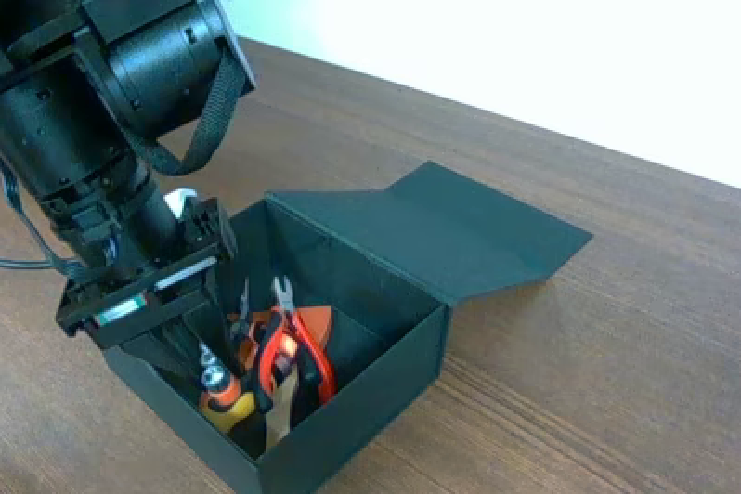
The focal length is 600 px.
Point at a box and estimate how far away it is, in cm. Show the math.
Location: (389, 253)
Endpoints: (259, 202), (428, 385)
Apparent span = √((428 - 259)² + (385 - 202)²) = 249 px
Actual span ≈ 21.4 cm
Distance from the camera = focal length × actual span / apparent span = 600 × 21.4 / 249 = 51.6 cm
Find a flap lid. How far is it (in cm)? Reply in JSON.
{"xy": [450, 233], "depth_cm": 57.8}
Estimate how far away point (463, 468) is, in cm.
42.5
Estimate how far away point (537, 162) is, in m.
0.682
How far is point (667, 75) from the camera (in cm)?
61.3
